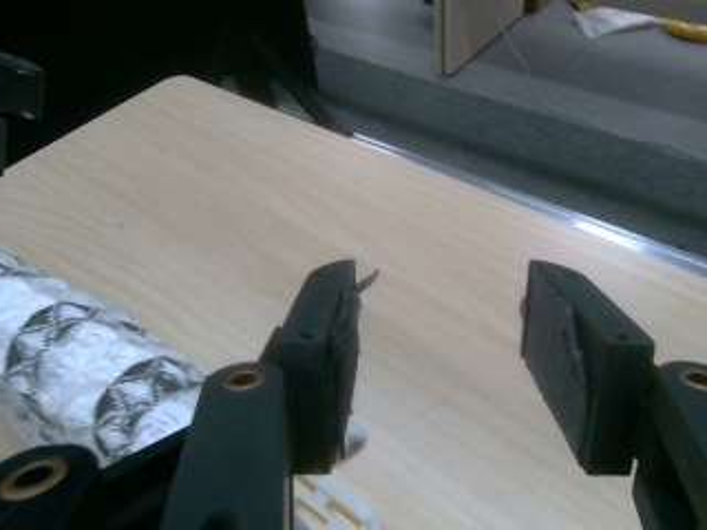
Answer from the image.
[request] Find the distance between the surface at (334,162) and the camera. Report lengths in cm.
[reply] 46.7 cm
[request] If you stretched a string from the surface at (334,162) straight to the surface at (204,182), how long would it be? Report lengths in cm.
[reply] 12.7 cm
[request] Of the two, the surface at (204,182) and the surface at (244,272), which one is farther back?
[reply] The surface at (204,182)
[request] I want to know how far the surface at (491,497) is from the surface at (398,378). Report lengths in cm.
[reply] 9.0 cm
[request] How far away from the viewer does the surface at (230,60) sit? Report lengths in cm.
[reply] 156.3 cm
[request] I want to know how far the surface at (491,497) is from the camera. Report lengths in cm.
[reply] 25.8 cm
